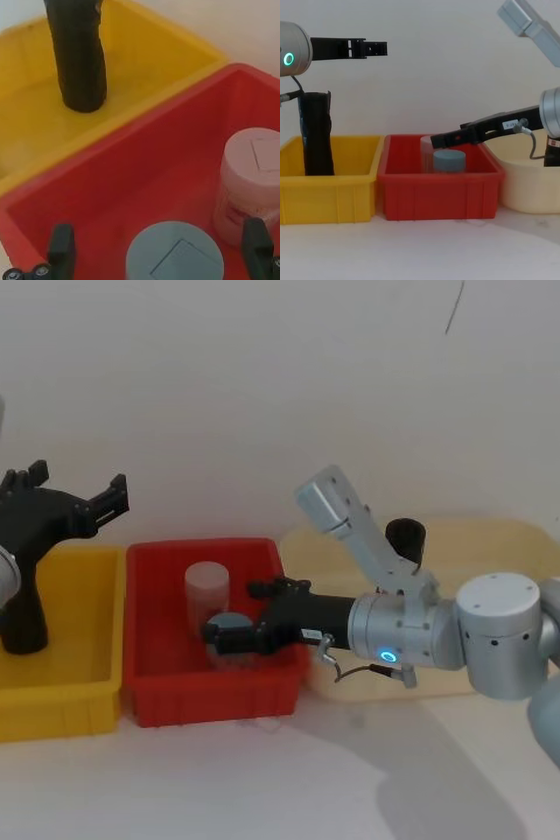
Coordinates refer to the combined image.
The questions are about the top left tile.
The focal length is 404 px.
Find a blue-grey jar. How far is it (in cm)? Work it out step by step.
Pixel: (175, 268)
Endpoints: (125, 267), (224, 267)
Apparent size = 224 − 125 = 99 px
Real size ≈ 4.9 cm
Distance from the camera = focal length × real size / apparent size = 404 × 4.9 / 99 = 20.0 cm
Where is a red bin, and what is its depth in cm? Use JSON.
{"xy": [120, 163], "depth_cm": 29.7}
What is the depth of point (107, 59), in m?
0.46
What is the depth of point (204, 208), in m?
0.32
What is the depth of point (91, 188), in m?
0.29
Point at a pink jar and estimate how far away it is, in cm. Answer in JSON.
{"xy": [257, 178], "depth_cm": 24.2}
